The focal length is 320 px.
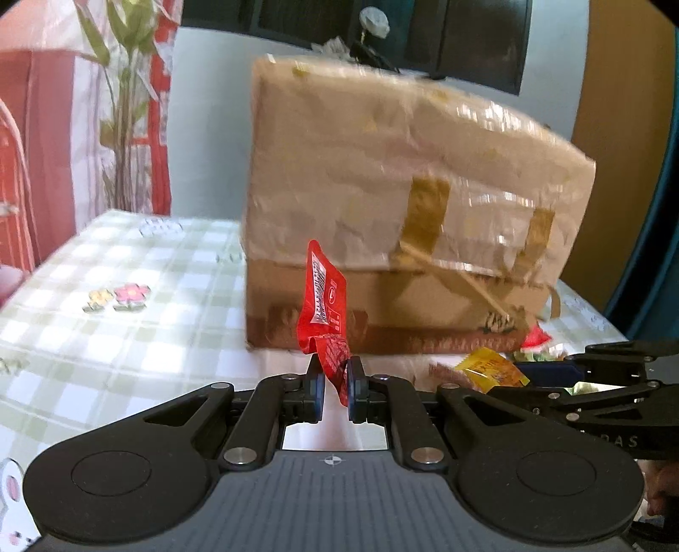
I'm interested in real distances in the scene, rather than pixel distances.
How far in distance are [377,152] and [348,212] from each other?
44 mm

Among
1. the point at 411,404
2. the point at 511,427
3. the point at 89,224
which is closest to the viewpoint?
the point at 511,427

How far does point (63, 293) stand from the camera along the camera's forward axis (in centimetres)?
26.8

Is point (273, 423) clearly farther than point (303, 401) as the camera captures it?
No

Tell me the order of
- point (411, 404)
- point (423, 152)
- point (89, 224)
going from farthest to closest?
point (89, 224)
point (423, 152)
point (411, 404)

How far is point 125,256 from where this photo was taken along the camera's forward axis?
0.355m

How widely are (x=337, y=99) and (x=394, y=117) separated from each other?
1.42 inches

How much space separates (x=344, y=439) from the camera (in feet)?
0.681

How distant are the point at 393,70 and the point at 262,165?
4.638 feet

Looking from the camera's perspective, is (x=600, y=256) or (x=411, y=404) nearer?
(x=411, y=404)

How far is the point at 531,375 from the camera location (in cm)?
20.4

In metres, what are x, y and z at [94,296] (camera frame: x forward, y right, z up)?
(0.278, -0.266, -0.009)

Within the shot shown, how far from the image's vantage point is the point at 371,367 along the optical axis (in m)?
0.272

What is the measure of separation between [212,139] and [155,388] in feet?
3.735

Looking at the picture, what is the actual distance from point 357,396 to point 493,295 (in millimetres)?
209

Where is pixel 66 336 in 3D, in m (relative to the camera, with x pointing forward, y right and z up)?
(0.222, -0.258, -0.047)

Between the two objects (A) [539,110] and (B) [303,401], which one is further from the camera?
(A) [539,110]

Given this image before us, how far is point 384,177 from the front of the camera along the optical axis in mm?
191

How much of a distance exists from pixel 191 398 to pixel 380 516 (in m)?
0.063

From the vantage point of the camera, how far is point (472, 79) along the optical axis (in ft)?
3.976

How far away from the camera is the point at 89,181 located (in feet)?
1.392

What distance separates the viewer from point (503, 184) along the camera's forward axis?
19.8 cm

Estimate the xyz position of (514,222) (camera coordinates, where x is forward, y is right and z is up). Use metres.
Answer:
(0.217, 0.141, 0.052)
